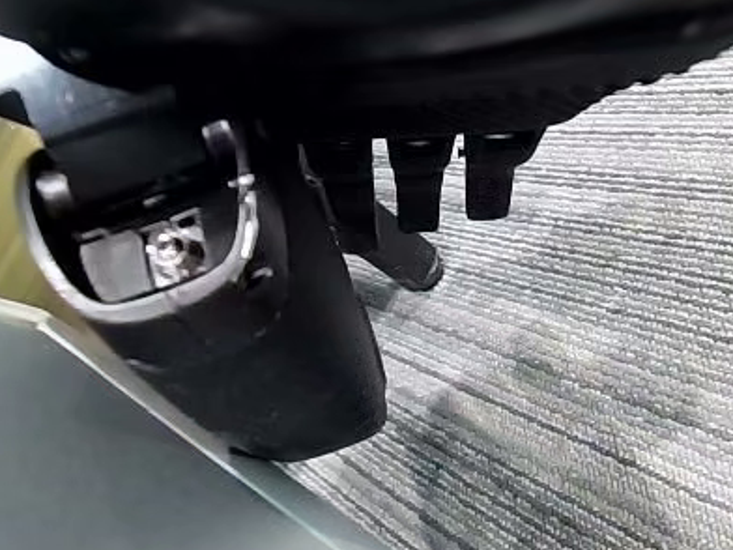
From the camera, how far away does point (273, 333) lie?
0.263ft

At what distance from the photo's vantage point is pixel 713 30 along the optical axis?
5.5cm

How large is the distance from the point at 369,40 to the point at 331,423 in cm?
9.5

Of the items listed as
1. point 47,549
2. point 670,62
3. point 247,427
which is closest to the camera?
point 670,62

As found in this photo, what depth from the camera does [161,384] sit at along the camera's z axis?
0.271ft

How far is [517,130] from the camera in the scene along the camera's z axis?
0.244 ft

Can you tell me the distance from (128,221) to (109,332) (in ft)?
0.046

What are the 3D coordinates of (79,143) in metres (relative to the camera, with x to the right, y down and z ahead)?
(-0.035, -0.016, 0.067)

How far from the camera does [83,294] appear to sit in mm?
67

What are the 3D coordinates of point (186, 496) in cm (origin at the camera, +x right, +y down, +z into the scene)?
(-3.4, 4.2, 10.6)

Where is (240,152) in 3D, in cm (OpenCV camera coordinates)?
(-1.5, -1.5, 6.7)

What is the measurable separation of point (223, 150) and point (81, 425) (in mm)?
75

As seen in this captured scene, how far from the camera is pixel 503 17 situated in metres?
0.052

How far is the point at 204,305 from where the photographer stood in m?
0.067

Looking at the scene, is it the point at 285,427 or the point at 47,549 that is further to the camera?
the point at 285,427

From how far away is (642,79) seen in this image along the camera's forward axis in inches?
2.39

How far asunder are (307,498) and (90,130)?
0.323 ft

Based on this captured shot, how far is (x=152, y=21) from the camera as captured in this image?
51 millimetres

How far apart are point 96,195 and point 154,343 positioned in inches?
0.79

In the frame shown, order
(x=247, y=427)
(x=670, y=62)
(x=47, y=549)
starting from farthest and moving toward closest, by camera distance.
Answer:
(x=247, y=427), (x=47, y=549), (x=670, y=62)

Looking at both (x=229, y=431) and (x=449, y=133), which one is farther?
(x=229, y=431)

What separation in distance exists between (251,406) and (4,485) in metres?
0.041

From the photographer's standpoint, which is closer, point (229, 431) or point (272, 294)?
point (272, 294)
